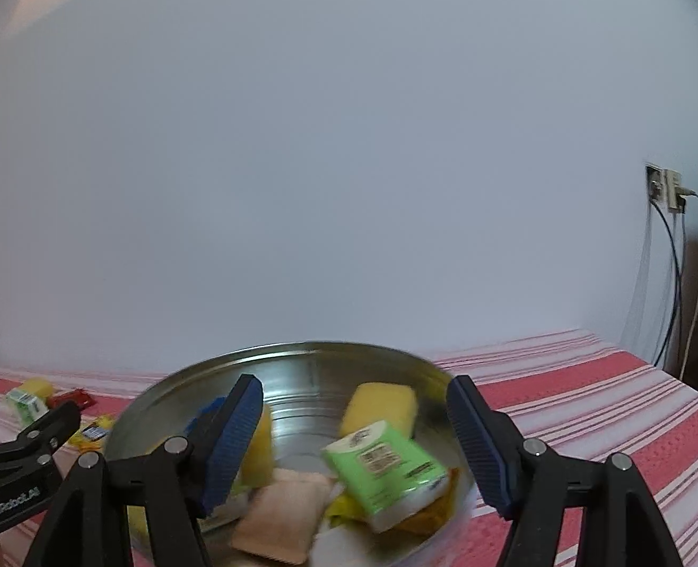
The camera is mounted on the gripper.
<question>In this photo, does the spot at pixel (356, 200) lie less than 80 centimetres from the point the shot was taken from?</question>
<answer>yes</answer>
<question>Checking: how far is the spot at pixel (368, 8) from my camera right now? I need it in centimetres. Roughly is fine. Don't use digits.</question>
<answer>thirty-five centimetres</answer>
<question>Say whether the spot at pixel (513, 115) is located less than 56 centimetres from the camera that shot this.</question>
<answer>yes</answer>
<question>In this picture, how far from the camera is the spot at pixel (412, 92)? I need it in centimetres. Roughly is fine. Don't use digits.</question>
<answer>thirty-nine centimetres</answer>
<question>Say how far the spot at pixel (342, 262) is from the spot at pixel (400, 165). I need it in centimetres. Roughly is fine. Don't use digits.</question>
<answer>fifteen centimetres</answer>
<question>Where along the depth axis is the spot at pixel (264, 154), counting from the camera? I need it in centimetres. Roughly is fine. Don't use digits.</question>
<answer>forty-one centimetres</answer>
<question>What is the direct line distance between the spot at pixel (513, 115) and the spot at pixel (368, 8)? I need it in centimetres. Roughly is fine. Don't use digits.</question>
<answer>twenty-seven centimetres</answer>
